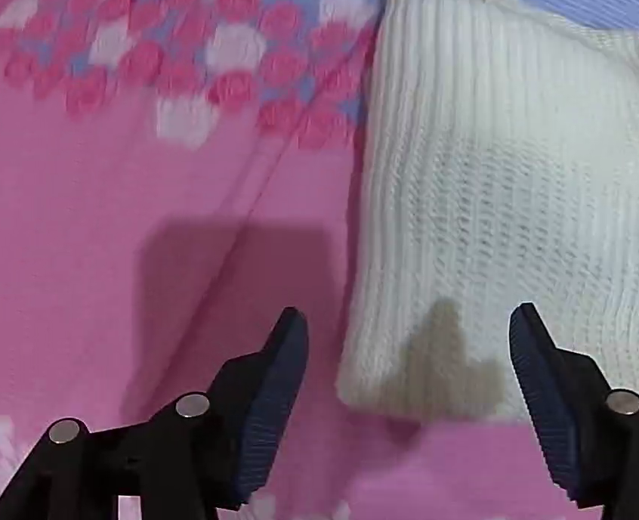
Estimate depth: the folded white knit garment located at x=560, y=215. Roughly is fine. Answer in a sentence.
It's about 17cm away.

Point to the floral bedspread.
x=31, y=193

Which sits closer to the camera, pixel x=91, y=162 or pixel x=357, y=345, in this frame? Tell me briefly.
Pixel x=357, y=345, I think.

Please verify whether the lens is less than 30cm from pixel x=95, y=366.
Yes

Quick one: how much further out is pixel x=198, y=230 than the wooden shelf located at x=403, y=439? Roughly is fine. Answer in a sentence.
I can't spot any wooden shelf.

